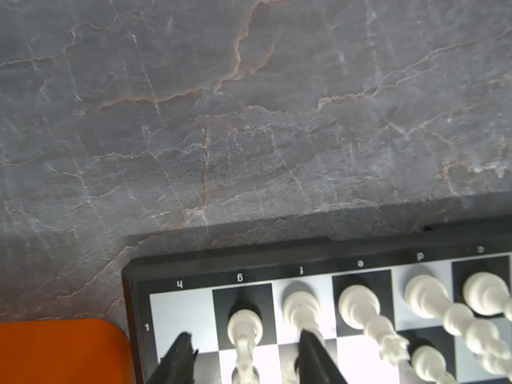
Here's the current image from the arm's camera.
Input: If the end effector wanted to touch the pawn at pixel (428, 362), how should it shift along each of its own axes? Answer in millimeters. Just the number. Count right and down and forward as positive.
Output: 93, 52, 27
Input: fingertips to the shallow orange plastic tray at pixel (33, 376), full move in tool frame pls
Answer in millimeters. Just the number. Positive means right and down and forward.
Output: -90, 34, 13
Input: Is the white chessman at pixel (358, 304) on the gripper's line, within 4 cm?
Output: No.
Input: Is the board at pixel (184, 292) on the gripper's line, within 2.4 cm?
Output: No.
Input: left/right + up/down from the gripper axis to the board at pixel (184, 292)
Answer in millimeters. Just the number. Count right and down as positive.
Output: -32, 25
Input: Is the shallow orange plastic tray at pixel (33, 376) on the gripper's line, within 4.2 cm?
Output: No.
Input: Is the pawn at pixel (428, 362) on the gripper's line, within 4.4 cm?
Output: No.
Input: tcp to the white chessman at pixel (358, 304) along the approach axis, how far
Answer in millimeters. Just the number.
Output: 36
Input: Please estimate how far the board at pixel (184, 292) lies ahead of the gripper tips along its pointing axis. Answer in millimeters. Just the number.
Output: 46
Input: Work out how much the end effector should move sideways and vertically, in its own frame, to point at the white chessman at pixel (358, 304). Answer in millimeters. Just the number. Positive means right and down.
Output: 54, 22
